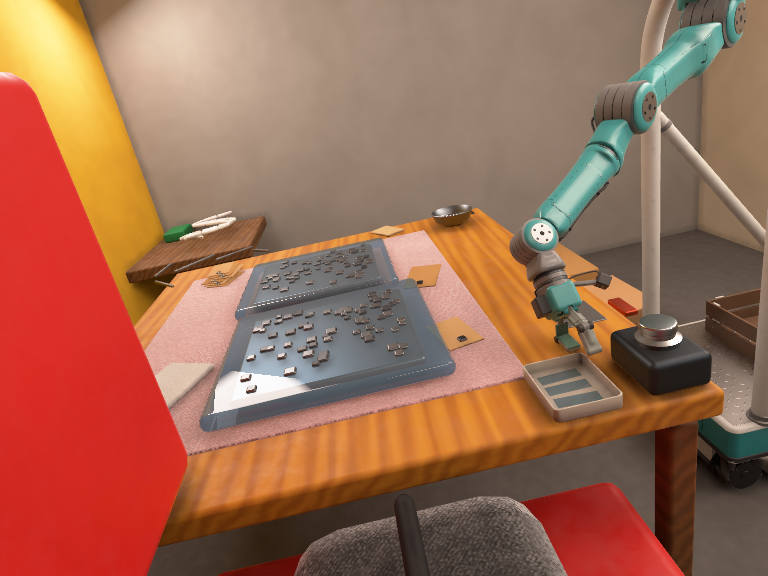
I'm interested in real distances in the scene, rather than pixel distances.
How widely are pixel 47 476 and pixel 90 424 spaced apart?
0.089 m

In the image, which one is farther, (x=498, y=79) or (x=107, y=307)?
(x=498, y=79)

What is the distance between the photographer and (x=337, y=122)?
291.1cm

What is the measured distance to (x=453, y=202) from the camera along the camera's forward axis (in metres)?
3.147

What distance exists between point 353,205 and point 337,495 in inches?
97.05

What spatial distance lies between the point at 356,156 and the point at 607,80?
153.7 centimetres

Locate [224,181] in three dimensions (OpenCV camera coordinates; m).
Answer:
(-0.926, -0.618, 2.959)

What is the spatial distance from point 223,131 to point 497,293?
2190 mm

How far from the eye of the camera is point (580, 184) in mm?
1012

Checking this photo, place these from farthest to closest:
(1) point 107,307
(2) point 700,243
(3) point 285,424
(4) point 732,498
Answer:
(2) point 700,243 > (4) point 732,498 > (3) point 285,424 > (1) point 107,307

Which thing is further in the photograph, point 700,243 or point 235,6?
point 700,243

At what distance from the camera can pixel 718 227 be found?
10.463 feet

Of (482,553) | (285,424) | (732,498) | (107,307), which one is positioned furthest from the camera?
(732,498)

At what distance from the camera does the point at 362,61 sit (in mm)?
2812

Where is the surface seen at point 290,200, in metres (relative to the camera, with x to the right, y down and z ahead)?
(-0.557, -0.521, 3.037)

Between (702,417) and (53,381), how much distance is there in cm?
87.4

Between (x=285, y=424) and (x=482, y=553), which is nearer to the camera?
(x=482, y=553)

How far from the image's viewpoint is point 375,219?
313.3 centimetres

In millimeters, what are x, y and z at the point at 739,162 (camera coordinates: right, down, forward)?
(2026, -715, 2905)

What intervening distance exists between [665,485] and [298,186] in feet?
8.295

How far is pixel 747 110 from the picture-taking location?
2.769 m

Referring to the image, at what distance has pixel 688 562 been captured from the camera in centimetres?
94.8

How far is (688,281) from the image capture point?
273.4 cm
